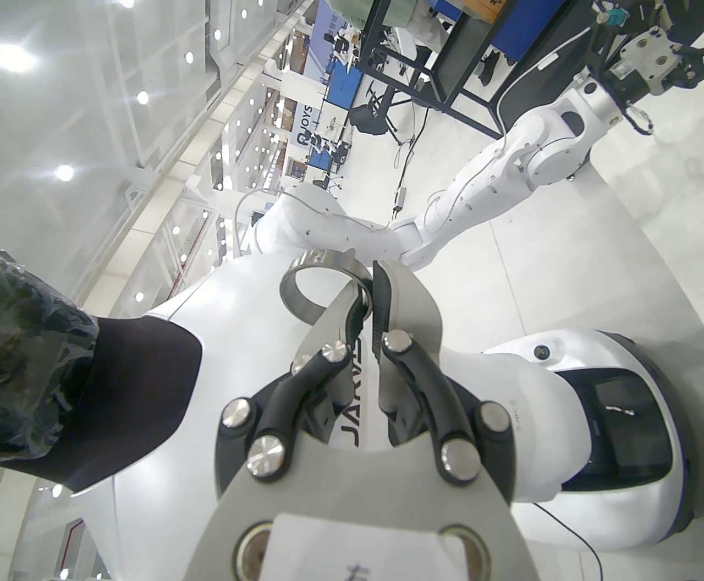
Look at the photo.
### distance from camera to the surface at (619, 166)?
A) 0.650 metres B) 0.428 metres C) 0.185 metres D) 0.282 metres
B

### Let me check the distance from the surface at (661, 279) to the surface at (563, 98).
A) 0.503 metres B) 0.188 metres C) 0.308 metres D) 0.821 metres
D

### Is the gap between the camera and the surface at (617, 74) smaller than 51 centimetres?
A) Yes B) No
A

